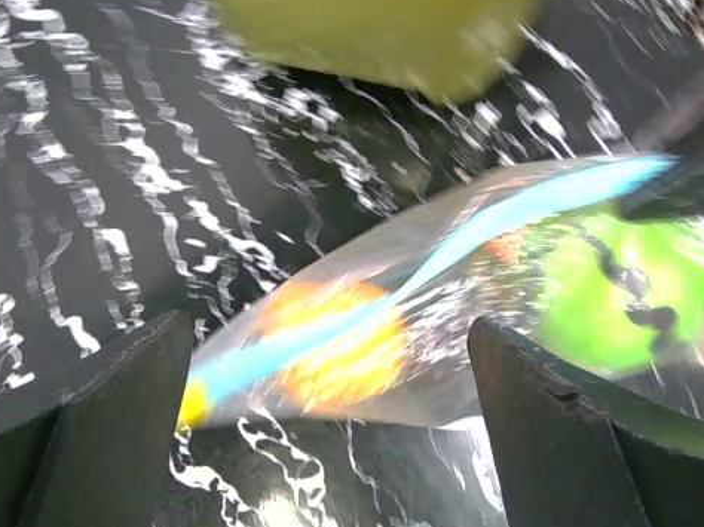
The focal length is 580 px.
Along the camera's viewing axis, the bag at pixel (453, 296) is 9.0 inches out.
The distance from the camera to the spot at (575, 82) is 18.0 inches.
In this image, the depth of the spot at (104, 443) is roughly 3.7 inches.
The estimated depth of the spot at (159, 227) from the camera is 17.6 inches.
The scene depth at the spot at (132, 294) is 17.1 inches.
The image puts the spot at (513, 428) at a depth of 4.6 inches.
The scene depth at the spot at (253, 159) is 18.0 inches.
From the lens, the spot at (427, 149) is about 17.7 inches away.
